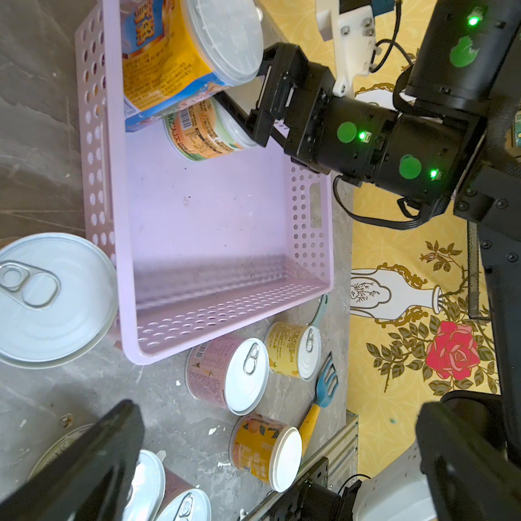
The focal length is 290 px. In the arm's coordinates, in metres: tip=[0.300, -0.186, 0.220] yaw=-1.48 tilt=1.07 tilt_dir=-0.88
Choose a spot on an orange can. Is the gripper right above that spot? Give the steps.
Orange can: pixel (265, 443)
Going straight down, the gripper lands at: (67, 348)
Offset right in the image ≈ 0.221 m
Offset up in the image ≈ -0.158 m
Image right, in the arm's axes = (cos(yaw), sin(yaw)) = (cos(-1.48), sin(-1.48)) = (0.091, -0.996)
Image up, in the arm's axes = (-sin(yaw), cos(yaw)) = (0.996, 0.091)
Move = offset right × image right + offset up × image up = 0.221 × (0.091, -0.996) + (-0.158) × (0.996, 0.091) = (-0.137, -0.234) m
Goal = tip + move = (0.300, -0.186) + (-0.137, -0.234) = (0.163, -0.420) m
Distance to move = √((-0.137)² + (-0.234)²) = 0.271 m
Lined up (within 0.02 m)? 0.271 ≥ 0.02, so no
